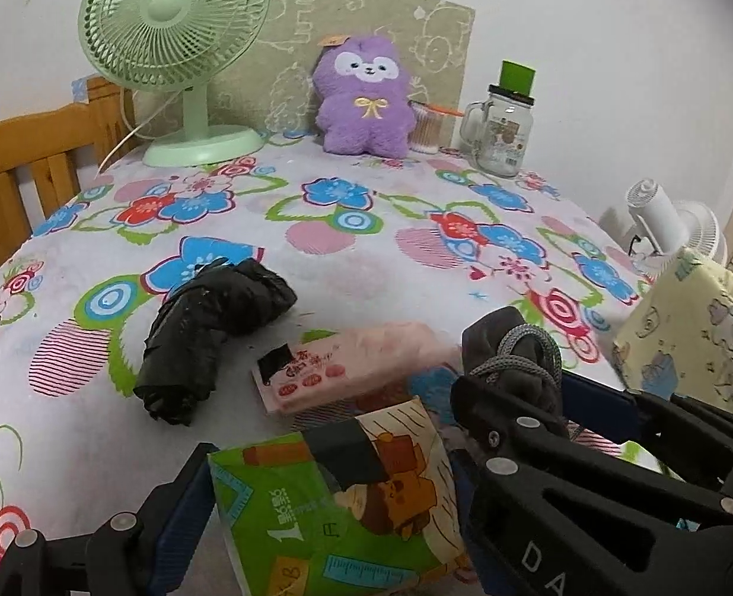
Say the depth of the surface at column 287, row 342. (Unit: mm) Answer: 186
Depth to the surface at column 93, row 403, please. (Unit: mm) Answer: 135
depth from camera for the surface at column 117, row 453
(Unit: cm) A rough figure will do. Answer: 12
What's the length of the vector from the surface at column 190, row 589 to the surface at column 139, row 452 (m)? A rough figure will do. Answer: 0.06
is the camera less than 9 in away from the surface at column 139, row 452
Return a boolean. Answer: True
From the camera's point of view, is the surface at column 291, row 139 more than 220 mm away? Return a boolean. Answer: True
